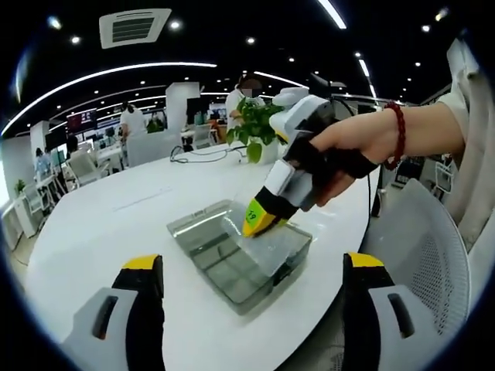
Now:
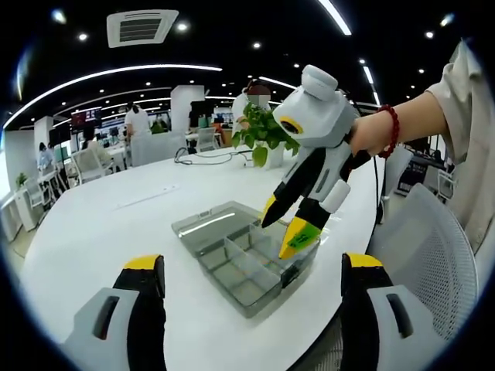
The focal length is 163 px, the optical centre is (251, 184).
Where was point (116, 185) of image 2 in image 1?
[113, 187]
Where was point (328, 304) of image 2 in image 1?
[320, 302]
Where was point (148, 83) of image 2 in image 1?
[142, 82]
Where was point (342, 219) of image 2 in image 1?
[337, 215]
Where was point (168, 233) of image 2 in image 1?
[164, 233]
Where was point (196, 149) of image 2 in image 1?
[192, 146]
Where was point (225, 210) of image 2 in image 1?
[219, 209]
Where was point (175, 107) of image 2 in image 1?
[171, 104]
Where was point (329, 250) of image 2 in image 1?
[321, 245]
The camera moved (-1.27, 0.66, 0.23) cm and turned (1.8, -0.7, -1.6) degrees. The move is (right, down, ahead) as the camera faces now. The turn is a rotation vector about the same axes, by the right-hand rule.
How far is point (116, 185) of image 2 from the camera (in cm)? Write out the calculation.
In image 1: (113, 187)
Lens distortion: too large to triangulate
Depth ~ 58.0 cm
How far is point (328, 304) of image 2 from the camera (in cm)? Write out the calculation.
In image 1: (320, 302)
Lens distortion: too large to triangulate
Depth ~ 16.2 cm
